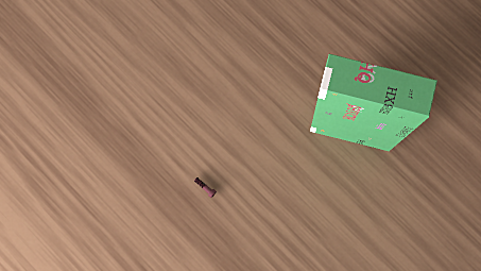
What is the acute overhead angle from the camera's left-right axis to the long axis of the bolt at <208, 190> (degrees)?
41
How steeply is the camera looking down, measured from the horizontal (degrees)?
79
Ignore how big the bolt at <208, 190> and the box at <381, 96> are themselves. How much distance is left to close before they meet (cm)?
12.0
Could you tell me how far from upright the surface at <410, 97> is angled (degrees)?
90
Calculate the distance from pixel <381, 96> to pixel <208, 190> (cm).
24.3
